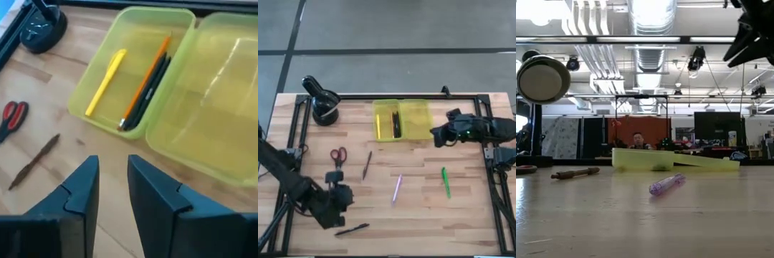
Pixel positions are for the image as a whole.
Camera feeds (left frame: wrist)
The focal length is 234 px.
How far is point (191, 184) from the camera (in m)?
0.287
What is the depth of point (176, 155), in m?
0.309
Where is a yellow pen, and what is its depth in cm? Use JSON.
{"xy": [104, 83], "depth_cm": 40.4}
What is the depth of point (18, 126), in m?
0.493
